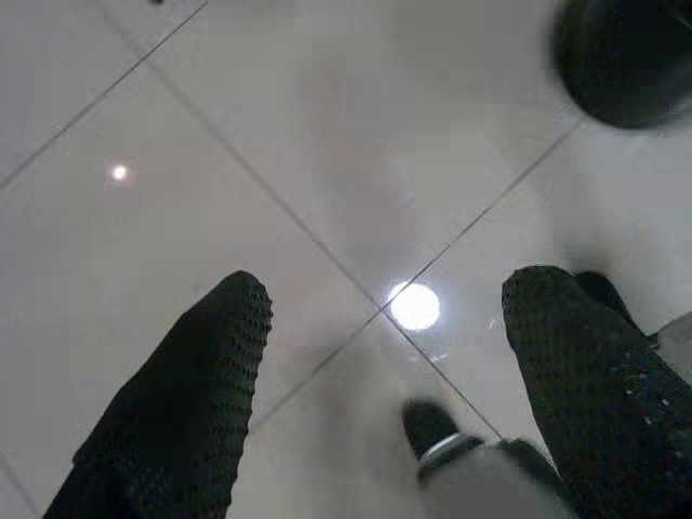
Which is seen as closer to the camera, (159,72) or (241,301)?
(241,301)

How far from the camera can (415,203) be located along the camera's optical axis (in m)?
0.647

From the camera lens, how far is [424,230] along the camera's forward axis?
0.643 metres

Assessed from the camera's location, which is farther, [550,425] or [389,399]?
[389,399]

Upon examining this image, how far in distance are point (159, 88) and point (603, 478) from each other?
792 millimetres

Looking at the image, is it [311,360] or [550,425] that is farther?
[311,360]

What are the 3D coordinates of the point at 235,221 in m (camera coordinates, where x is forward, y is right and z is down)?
(0.670, -0.175, -0.057)

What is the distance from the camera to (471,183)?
646 millimetres

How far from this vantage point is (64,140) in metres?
0.732

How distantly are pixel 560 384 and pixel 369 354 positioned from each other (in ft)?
1.894

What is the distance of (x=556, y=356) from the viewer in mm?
77

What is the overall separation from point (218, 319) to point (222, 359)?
0.40 inches

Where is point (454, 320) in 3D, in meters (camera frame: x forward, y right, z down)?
(0.630, 0.150, 0.089)

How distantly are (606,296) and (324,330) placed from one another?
39.7cm

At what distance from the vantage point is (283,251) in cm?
65.9

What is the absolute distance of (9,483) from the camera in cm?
66.9

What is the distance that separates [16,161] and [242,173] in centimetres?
41.1

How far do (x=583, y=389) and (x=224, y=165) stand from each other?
67.4cm

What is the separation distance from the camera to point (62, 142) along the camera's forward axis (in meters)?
0.732

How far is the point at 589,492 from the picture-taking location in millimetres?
67

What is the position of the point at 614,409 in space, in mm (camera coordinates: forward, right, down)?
(62, 38, 21)
